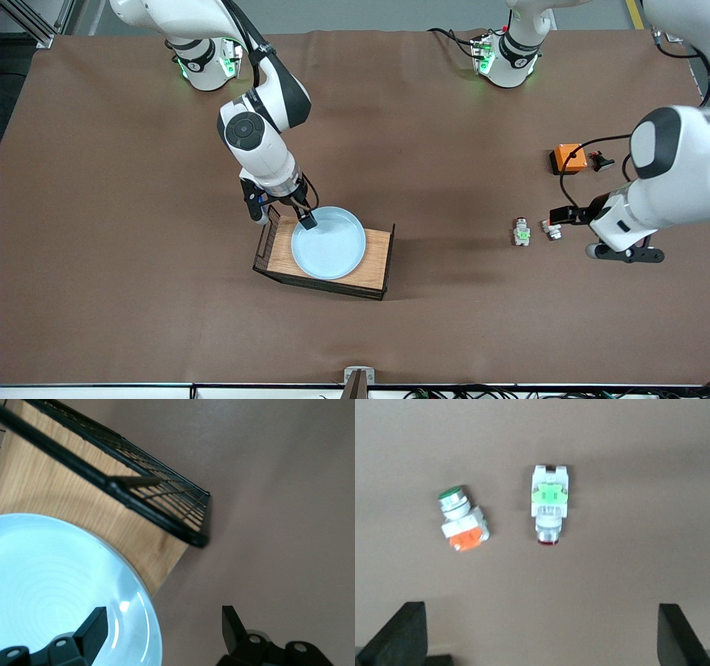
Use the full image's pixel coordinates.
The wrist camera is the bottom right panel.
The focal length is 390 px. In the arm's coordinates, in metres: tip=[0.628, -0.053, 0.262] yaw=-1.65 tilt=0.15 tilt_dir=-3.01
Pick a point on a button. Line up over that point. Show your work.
Button: pixel (550, 500)
Going straight down, the gripper lands at: (548, 484)
Error right in the picture ≈ 0.000 m
Error up in the picture ≈ -0.016 m
Picture right, in the arm's axes = (cos(yaw), sin(yaw)) = (cos(-1.65), sin(-1.65)) = (-0.079, -0.997)
Picture up, in the arm's axes = (-sin(yaw), cos(yaw)) = (0.997, -0.079)
Move = error right × picture right + error up × picture up = 0.000 × (-0.079, -0.997) + (-0.016) × (0.997, -0.079) = (-0.016, 0.001) m
New position = tip + move = (0.628, -0.053) + (-0.016, 0.001) = (0.612, -0.052) m
Distance to move = √((-0.016)² + 0.001²) = 0.016 m
Lined up before moving (within 0.02 m)? 0.016 < 0.02, so yes
